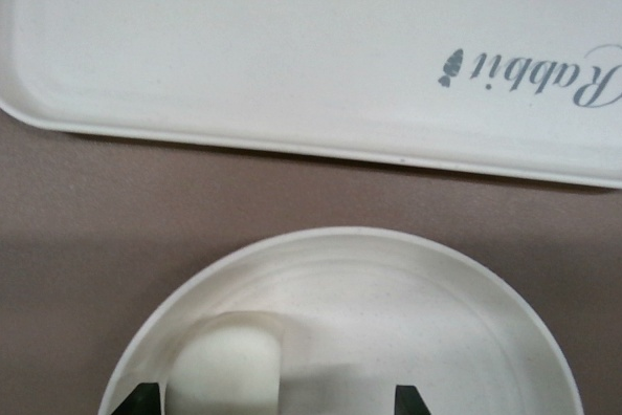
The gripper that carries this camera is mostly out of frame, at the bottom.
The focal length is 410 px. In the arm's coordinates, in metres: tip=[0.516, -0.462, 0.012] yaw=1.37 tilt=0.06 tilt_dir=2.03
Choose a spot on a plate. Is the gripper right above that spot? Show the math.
Plate: pixel (381, 308)
Spot straight below the gripper: (277, 409)
Gap right in the image ≈ 0.047 m
Gap up in the image ≈ 0.037 m
Image right, in the arm's axes = (cos(yaw), sin(yaw)) = (cos(1.37), sin(1.37)) = (0.199, 0.980)
Image up, in the arm's axes = (-sin(yaw), cos(yaw)) = (-0.980, 0.199)
Move = gap right × image right + gap up × image up = 0.047 × (0.199, 0.980) + 0.037 × (-0.980, 0.199) = (-0.027, 0.053) m
Target = tip + move = (0.516, -0.462) + (-0.027, 0.053) = (0.489, -0.409) m
Length of the move = √((-0.027)² + 0.053²) = 0.059 m
Lined up (within 0.02 m)? 0.059 ≥ 0.02, so no
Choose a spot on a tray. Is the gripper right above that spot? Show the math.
Tray: pixel (495, 88)
Spot straight below the gripper: (277, 409)
Gap right in the image ≈ 0.096 m
Gap up in the image ≈ 0.131 m
Image right, in the arm's axes = (cos(yaw), sin(yaw)) = (cos(1.37), sin(1.37)) = (0.199, 0.980)
Image up, in the arm's axes = (-sin(yaw), cos(yaw)) = (-0.980, 0.199)
Move = gap right × image right + gap up × image up = 0.096 × (0.199, 0.980) + 0.131 × (-0.980, 0.199) = (-0.109, 0.120) m
Target = tip + move = (0.516, -0.462) + (-0.109, 0.120) = (0.407, -0.342) m
Length of the move = √((-0.109)² + 0.120²) = 0.162 m
Lined up (within 0.02 m)? 0.162 ≥ 0.02, so no
